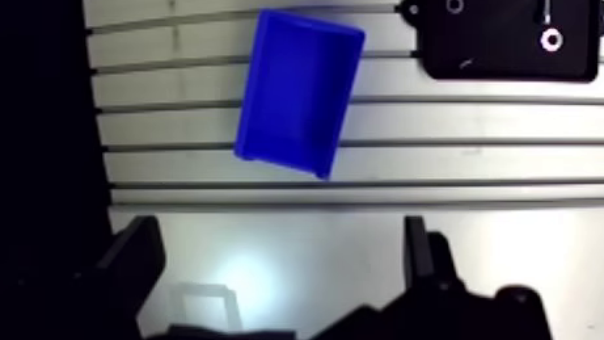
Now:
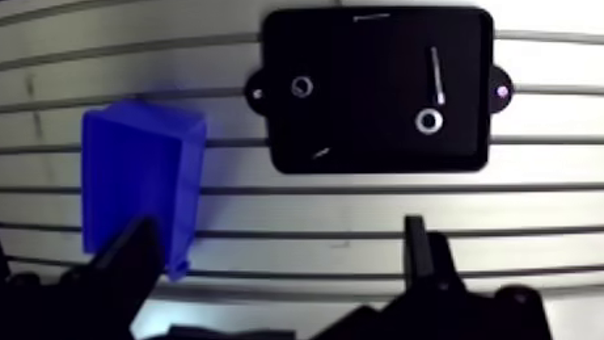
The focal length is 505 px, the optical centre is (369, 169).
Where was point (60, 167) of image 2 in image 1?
[195, 81]
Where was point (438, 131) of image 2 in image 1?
[559, 49]
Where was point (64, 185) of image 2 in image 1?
[198, 100]
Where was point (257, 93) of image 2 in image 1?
[413, 9]
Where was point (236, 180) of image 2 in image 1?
[384, 88]
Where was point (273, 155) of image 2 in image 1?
[423, 64]
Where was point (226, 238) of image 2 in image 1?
[365, 147]
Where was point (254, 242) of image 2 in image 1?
[394, 149]
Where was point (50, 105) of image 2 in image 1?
[193, 19]
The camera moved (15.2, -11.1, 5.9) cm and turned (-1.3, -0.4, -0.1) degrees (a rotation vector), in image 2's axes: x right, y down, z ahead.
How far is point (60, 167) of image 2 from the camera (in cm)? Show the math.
Match in image 1: (195, 81)
Lens distortion: too large to triangulate
Depth by eye: about 48.7 cm
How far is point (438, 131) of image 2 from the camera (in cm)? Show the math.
Match in image 1: (559, 49)
Lens distortion: too large to triangulate
Depth by eye: about 46.1 cm
